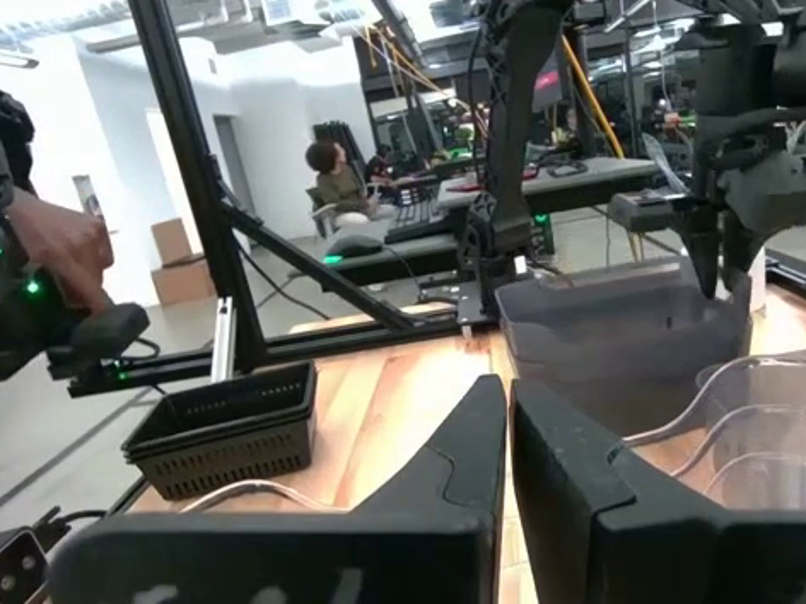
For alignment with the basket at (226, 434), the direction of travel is left.
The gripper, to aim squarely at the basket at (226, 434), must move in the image down.
